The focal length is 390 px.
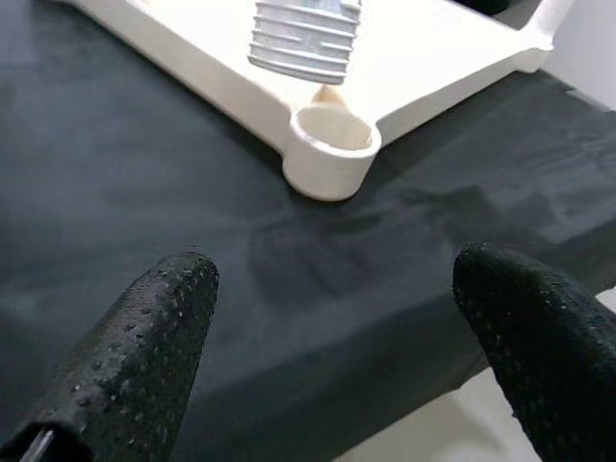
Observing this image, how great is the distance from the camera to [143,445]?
0.061m

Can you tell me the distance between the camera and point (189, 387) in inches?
3.13

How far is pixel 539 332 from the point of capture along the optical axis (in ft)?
0.230

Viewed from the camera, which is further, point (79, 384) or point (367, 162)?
point (367, 162)

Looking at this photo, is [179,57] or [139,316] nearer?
[139,316]

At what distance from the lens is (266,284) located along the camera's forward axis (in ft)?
0.588

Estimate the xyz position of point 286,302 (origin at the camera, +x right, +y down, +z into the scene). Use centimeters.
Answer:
(-1.2, 3.3, 17.5)

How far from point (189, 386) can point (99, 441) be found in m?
0.028

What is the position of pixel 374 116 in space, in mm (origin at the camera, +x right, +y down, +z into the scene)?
(41, -73, 250)

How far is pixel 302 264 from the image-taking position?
19.3cm

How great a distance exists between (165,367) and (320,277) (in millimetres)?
125

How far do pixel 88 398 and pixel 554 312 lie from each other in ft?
0.247

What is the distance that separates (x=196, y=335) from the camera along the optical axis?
0.083 m

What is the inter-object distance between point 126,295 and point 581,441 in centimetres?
8.1

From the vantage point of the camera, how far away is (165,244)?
7.15 inches

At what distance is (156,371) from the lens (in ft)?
0.211

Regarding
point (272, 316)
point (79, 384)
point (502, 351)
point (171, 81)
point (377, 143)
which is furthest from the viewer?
point (171, 81)

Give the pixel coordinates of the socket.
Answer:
(331, 134)
